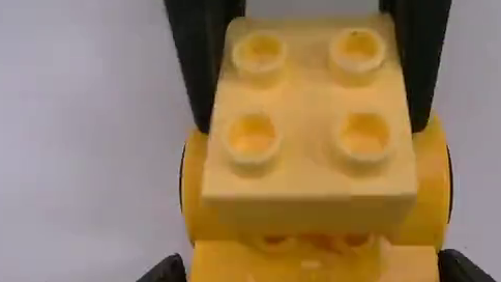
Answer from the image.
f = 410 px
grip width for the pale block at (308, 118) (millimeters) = 33
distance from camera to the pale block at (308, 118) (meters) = 0.067
